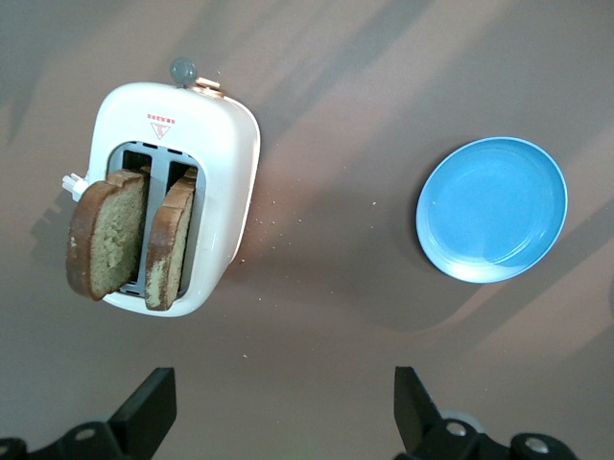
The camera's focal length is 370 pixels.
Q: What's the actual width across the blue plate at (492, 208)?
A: 20 centimetres
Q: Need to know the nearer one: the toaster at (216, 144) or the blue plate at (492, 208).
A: the toaster
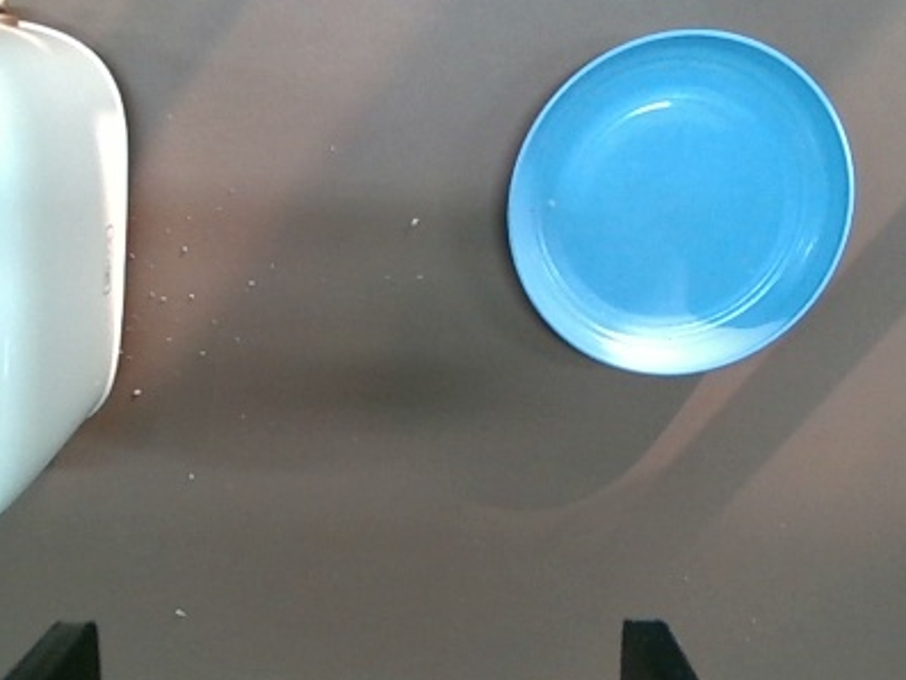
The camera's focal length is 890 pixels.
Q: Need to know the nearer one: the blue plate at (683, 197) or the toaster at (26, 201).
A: the toaster
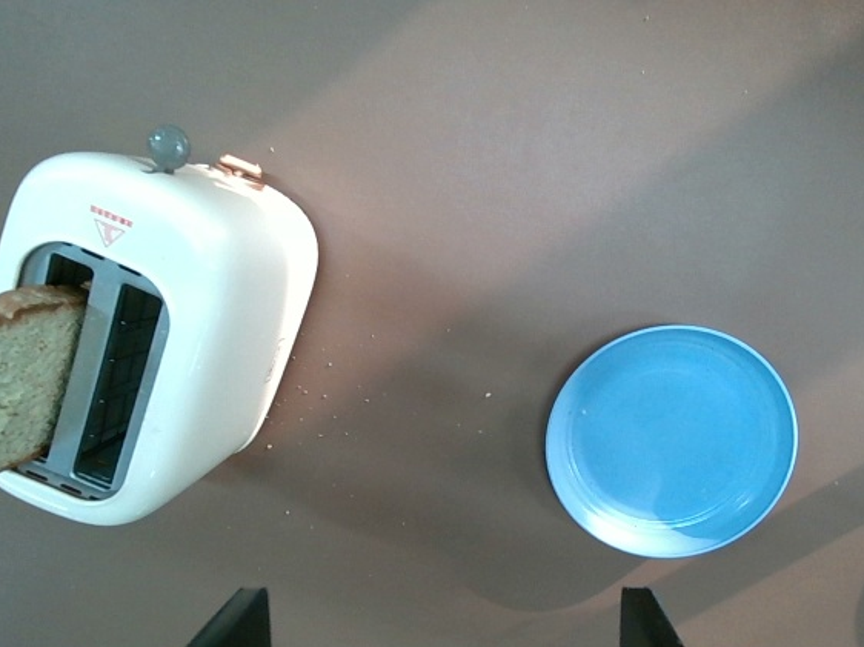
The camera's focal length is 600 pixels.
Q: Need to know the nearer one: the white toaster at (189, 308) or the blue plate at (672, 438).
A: the white toaster
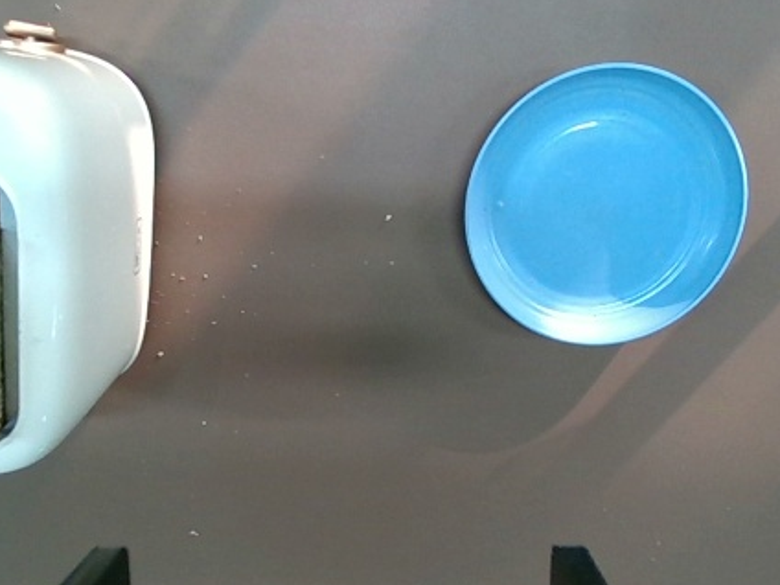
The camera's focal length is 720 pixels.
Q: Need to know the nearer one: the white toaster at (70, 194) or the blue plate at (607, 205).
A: the white toaster
